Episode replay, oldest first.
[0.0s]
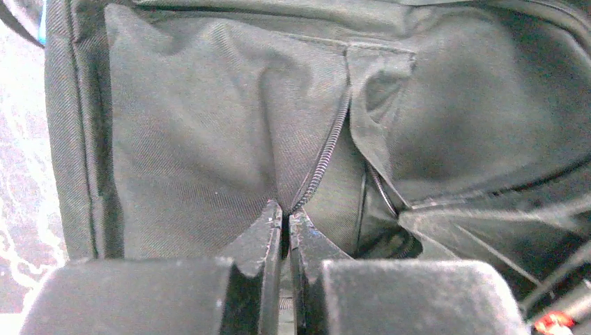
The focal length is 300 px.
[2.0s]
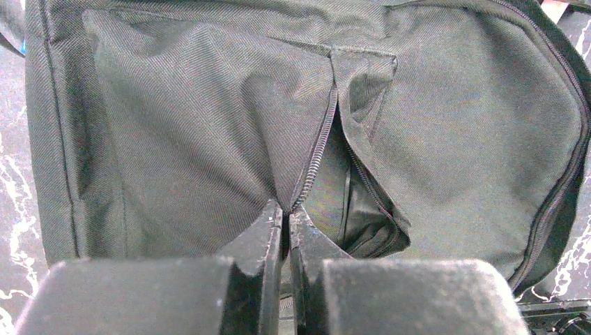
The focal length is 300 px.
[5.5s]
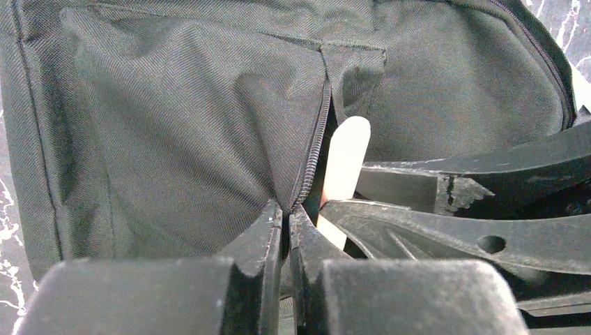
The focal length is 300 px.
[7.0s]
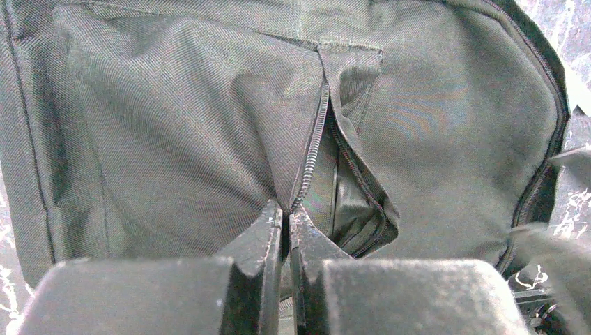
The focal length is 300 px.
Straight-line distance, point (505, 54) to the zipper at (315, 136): 18.1 cm.
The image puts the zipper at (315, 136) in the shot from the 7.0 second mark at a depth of 14.0 cm.
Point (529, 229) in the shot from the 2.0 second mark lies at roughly 26.5 cm from the camera.
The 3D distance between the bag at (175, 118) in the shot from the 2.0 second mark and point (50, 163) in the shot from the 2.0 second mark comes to 7.7 cm.
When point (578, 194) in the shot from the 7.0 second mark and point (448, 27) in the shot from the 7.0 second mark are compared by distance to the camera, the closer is point (448, 27) in the shot from the 7.0 second mark.
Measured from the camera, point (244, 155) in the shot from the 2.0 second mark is 17.7 cm away.
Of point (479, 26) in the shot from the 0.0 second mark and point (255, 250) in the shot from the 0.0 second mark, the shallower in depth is point (255, 250) in the shot from the 0.0 second mark.
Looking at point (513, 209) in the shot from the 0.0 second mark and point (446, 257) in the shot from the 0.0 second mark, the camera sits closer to point (513, 209) in the shot from the 0.0 second mark.
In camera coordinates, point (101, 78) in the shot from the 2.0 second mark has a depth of 17.4 cm.
